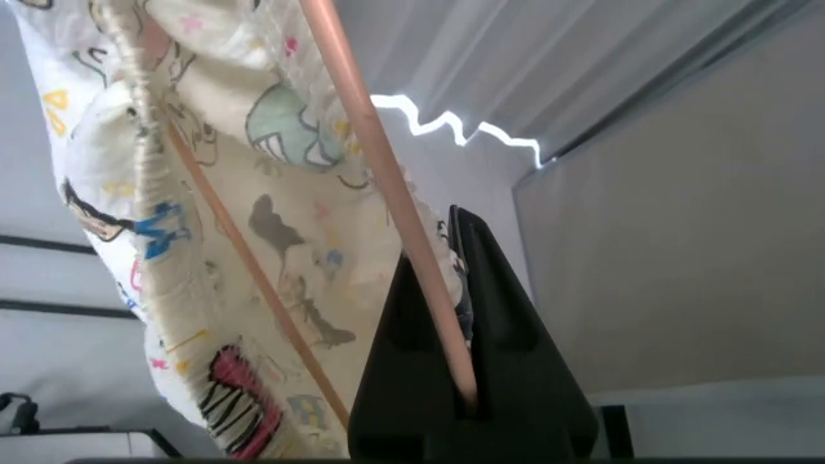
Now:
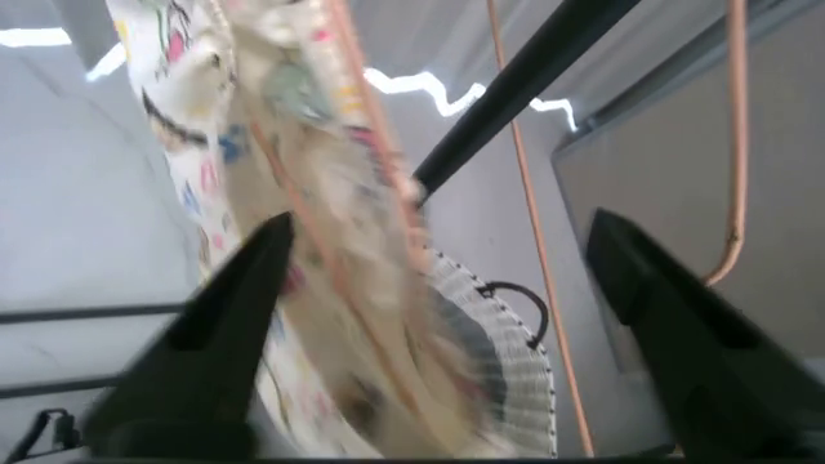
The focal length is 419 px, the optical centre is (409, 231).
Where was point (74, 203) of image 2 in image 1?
[54, 148]
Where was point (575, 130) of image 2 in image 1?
[540, 167]
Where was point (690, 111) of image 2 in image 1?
[631, 148]
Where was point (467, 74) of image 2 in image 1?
[439, 99]
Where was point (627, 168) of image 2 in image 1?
[576, 199]
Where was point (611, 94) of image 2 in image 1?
[573, 136]
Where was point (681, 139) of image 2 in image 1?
[623, 174]
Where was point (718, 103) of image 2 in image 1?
[654, 142]
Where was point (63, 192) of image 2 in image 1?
[47, 138]
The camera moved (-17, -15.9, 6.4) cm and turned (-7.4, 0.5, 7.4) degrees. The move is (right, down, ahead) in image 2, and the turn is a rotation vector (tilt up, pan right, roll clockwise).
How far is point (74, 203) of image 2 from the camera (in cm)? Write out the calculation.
Same point in image 1: (54, 148)
Lens distortion: small
Without the rotation = (54, 148) rotated by (7.4, -0.5, -7.4) degrees = (26, 138)
Shift in y = 138 - 203 = -65 px
Pixels from centre = 138 - 231 = -93 px
Depth = (focal length * move down - pixels from centre * move ahead) / shift = (419 * (-15.9) - (-93) * 6.4) / (-65) = (-6662.1 - (-595.2)) / (-65) = -6066.9 / (-65) = 93.3 cm
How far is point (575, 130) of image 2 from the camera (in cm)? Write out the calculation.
Same point in image 1: (540, 167)
Lens distortion: small
Without the rotation = (540, 167) rotated by (7.4, -0.5, -7.4) degrees = (527, 94)
Shift in x = 527 - 575 = -48 px
Pixels from centre = 527 - 409 = 118 px
Depth = (focal length * move right - pixels from centre * move ahead) / shift = (419 * (-17) - 118 * 6.4) / (-48) = (-7123 - 755.2) / (-48) = -7878.2 / (-48) = 164.1 cm
